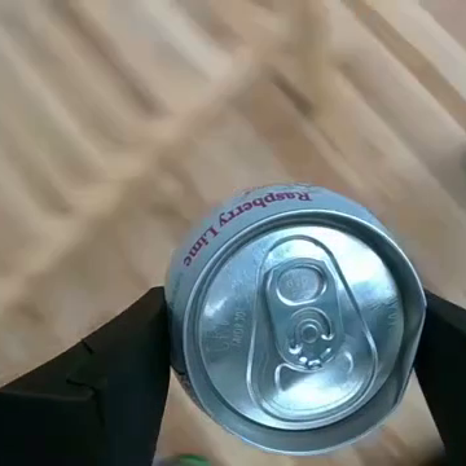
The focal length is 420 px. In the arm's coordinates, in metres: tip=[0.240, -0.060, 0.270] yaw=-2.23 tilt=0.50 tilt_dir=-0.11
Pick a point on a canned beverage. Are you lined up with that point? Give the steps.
Canned beverage: at (290, 317)
Spot straight below the gripper: (301, 303)
Offset right in the picture ≈ 0.002 m
Offset up in the picture ≈ -0.001 m
Picture right, in the arm's axes = (cos(yaw), sin(yaw)) = (cos(-2.23), sin(-2.23)) = (-0.612, -0.790)
Picture up, in the arm's axes = (-sin(yaw), cos(yaw)) = (0.790, -0.612)
Move = offset right × picture right + offset up × picture up = 0.002 × (-0.612, -0.790) + (-0.001) × (0.790, -0.612) = (-0.002, -0.001) m
Target = tip + move = (0.240, -0.060) + (-0.002, -0.001) = (0.238, -0.061) m
Distance to move = √((-0.002)² + (-0.001)²) = 0.002 m
Lined up (within 0.02 m)? 0.002 < 0.02, so yes
